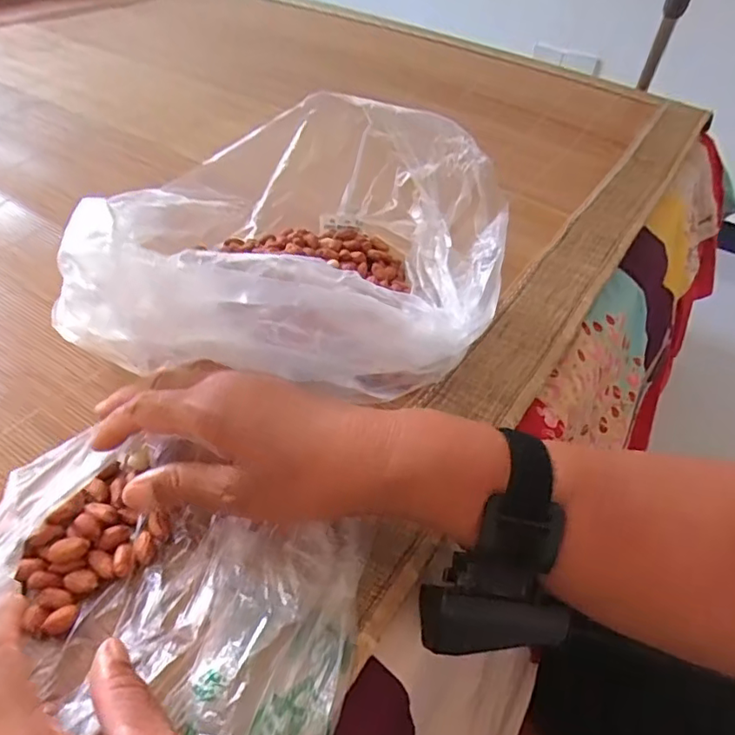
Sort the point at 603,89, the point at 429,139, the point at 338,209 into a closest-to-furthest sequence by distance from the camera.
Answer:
the point at 429,139 < the point at 338,209 < the point at 603,89

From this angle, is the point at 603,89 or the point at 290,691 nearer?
the point at 290,691

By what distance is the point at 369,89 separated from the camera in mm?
742

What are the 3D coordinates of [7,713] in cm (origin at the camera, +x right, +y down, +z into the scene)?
(-11.0, 10.5, 17.1)

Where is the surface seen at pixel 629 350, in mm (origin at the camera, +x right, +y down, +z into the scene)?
(241, -16, 519)

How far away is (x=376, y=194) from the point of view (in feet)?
1.468

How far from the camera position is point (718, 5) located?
0.625 metres

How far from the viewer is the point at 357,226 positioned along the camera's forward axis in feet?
1.511

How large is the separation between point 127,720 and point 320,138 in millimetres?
383

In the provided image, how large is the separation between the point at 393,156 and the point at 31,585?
355mm

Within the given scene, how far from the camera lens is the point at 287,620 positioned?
24.6cm

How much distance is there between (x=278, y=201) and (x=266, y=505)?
0.287 m

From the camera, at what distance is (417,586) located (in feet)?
0.944

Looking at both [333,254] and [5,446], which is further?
[333,254]

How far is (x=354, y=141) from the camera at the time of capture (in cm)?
42.8

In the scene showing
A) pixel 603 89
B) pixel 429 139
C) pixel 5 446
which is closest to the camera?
pixel 5 446

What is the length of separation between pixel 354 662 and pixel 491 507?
94 mm

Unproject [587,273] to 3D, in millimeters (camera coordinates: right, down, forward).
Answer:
(187, -80, 479)

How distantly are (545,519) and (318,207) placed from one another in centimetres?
31.2

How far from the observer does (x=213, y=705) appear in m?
0.218

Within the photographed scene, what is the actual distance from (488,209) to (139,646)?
34.6 centimetres

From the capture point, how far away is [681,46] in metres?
0.669

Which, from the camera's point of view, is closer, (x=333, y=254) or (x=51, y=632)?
(x=51, y=632)
